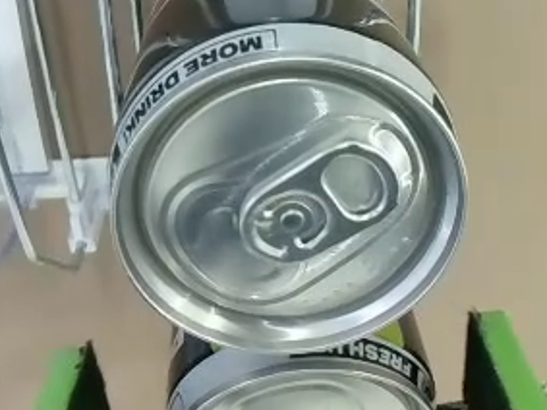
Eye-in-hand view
### Could you check if the spot at x=132, y=188 is closer to the camera than 2.3 in? (Y/N)
N

### If you measured from the camera, how much farther would the spot at x=55, y=6 be than the spot at x=308, y=308, in inches? Digits only.
4.4

### Determine whether the spot at x=198, y=159 or the spot at x=95, y=337 is closer to the camera.
spot at x=198, y=159

### Tell me how far into the scene the spot at x=186, y=57 sits, measured from the camera. In inches, please. Digits only.
3.8

### Please compute the straight-line distance between the spot at x=308, y=308 and the spot at x=186, y=57. In inches, please. Digits only.
1.8

### Can you measure the spot at x=55, y=6 to the spot at x=476, y=99, in inches? Digits only.
6.3

### How distant is the spot at x=95, y=337 from the spot at x=132, y=188, in inches? Digits only.
9.1

